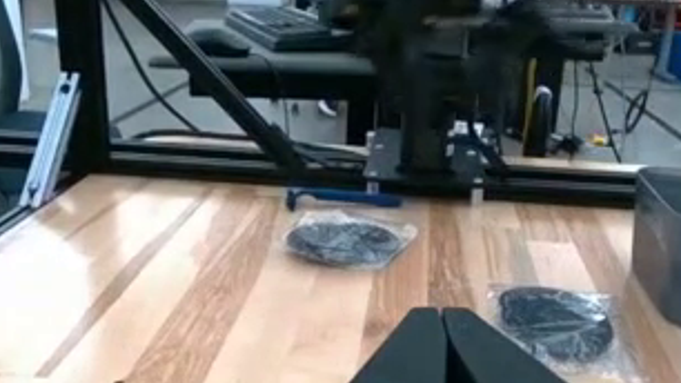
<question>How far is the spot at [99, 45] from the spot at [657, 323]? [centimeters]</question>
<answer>59.9 cm.</answer>
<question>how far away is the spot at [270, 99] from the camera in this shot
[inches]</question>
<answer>47.2 in.</answer>
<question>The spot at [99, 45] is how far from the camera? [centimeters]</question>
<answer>76.5 cm.</answer>
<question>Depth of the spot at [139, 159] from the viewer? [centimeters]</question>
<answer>80.1 cm.</answer>
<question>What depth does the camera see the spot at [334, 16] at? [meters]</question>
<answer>0.493 m.</answer>
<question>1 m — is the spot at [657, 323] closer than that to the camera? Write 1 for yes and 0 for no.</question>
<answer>1</answer>
